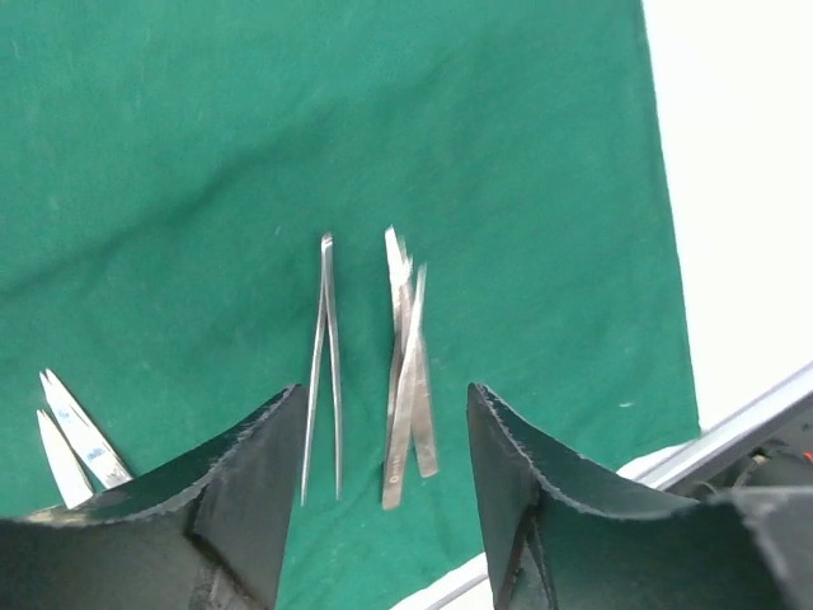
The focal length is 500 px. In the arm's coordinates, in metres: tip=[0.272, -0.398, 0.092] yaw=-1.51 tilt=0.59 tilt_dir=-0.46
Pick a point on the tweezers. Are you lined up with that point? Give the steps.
Tweezers: pixel (325, 310)
Going straight down, the gripper lands at: (338, 310)
Error right in the picture ≈ -0.005 m
Error up in the picture ≈ 0.000 m
Picture right, in the arm's axes = (cos(yaw), sin(yaw)) = (cos(-1.51), sin(-1.51)) = (0.061, -0.998)
Picture up, in the arm's axes = (-sin(yaw), cos(yaw)) = (0.998, 0.061)
Move = error right × picture right + error up × picture up = -0.005 × (0.061, -0.998) + 0.000 × (0.998, 0.061) = (0.000, 0.005) m
Target = tip + move = (0.272, -0.398) + (0.000, 0.005) = (0.272, -0.393) m
Distance to move = √(0.000² + 0.005²) = 0.005 m
Lined up (within 0.02 m)? 0.005 < 0.02, so yes
